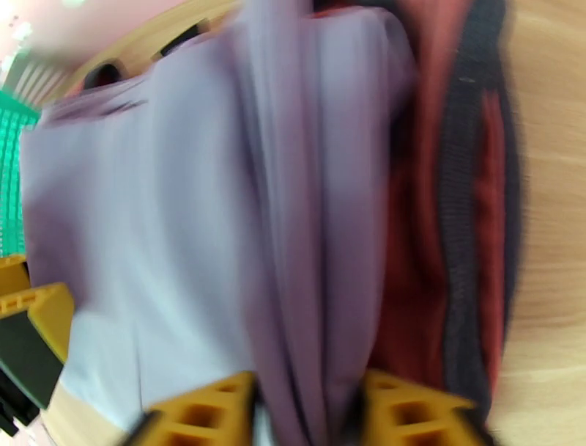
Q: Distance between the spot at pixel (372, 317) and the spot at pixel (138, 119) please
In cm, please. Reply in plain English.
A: ~10.6 cm
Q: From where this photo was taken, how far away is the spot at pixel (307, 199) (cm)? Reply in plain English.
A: I'd say 6.5 cm.
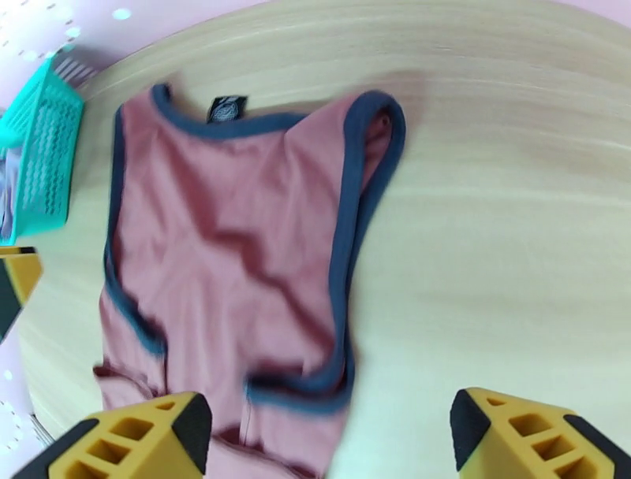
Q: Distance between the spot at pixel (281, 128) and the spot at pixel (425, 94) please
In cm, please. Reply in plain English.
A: ~11.1 cm
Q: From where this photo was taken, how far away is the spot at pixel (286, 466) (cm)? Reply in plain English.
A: I'd say 23.8 cm.
